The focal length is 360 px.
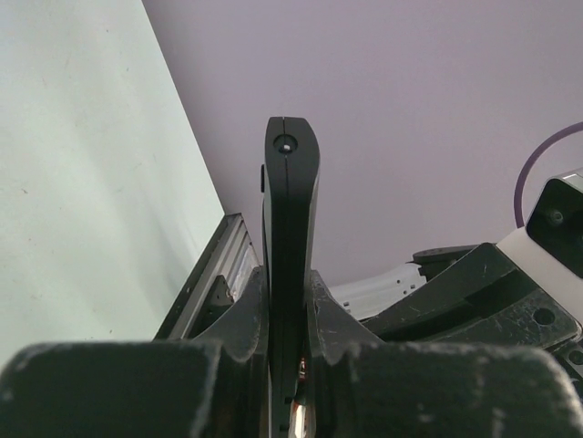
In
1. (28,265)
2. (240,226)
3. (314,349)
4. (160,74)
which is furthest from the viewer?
(240,226)

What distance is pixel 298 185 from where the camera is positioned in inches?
2.76

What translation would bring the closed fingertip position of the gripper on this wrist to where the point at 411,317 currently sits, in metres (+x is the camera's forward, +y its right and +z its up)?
(0.022, 0.058, -0.028)

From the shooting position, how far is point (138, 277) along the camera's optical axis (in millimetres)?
418

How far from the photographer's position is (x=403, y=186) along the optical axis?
749 mm

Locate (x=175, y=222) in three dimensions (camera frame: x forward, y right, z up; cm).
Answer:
(52.9, -17.8, 0.0)

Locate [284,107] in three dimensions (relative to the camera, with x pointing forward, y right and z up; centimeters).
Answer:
(68.6, -1.9, 22.1)

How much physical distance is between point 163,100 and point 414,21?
1.445 ft

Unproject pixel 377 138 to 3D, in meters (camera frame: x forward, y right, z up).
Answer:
(0.703, 0.164, 0.165)

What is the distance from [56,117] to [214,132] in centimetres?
39.4

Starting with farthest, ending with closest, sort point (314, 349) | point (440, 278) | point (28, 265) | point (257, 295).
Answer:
1. point (28, 265)
2. point (440, 278)
3. point (257, 295)
4. point (314, 349)

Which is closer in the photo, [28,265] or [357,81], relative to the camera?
[28,265]

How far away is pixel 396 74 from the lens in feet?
2.109

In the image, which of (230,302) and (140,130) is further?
(230,302)

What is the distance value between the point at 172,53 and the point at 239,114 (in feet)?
0.521

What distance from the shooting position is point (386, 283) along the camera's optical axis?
1.682ft

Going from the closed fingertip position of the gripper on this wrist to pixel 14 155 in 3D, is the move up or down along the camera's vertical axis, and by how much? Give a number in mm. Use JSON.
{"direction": "up", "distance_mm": 71}

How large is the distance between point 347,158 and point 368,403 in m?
0.716

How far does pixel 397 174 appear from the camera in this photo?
2.420ft

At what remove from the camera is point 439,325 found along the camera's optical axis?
17.5 centimetres

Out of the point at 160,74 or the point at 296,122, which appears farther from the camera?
the point at 160,74

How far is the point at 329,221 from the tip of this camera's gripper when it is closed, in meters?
0.658

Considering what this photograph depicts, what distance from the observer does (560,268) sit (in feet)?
0.593

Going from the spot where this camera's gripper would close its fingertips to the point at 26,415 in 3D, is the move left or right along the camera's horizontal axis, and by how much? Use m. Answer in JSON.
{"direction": "left", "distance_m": 0.021}

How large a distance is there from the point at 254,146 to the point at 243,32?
0.208 metres

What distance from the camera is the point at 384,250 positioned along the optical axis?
831mm

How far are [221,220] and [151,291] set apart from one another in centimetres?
30.7
